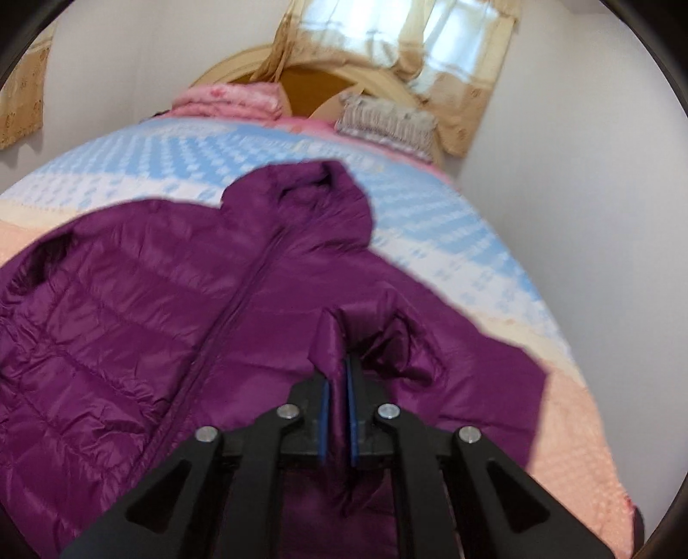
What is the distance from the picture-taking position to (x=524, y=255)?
4.431ft

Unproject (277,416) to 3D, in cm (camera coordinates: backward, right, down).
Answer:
(-7.2, -1.8, 3.7)

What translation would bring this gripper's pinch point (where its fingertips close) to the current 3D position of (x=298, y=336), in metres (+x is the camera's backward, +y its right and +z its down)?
(-0.067, -0.029, -0.004)

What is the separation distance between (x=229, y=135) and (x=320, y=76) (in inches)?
36.99

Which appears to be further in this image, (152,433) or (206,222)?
(206,222)

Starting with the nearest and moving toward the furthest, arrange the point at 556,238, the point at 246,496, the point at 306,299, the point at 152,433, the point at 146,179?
the point at 246,496 → the point at 152,433 → the point at 306,299 → the point at 146,179 → the point at 556,238

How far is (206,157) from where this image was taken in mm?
520

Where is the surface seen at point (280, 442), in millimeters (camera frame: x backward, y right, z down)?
(-64, -15, 41)

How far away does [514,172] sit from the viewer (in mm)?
1403

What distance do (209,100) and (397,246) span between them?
122.7 centimetres

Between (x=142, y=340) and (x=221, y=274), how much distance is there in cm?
10.2

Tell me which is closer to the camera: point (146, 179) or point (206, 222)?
point (206, 222)

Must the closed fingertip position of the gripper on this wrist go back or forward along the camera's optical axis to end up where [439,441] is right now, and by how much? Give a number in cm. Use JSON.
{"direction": "back", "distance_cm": 6.4}

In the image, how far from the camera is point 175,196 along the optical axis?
35.9cm

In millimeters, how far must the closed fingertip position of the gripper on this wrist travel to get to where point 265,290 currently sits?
132

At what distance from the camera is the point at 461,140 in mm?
1363

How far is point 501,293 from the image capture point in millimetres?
411

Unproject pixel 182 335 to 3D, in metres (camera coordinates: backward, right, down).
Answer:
(-0.176, -0.117, 0.032)

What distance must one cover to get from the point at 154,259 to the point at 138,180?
0.319 meters

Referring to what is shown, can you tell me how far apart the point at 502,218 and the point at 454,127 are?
2.434 feet

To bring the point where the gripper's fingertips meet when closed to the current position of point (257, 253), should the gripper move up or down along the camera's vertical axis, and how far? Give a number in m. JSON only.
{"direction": "up", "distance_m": 0.080}

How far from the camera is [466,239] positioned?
551 millimetres

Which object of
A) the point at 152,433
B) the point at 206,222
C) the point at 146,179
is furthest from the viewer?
the point at 146,179

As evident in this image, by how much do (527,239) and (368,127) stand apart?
1.178 metres

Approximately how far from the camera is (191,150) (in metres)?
0.543

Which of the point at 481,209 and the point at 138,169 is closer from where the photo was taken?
the point at 138,169

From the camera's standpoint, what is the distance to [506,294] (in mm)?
415
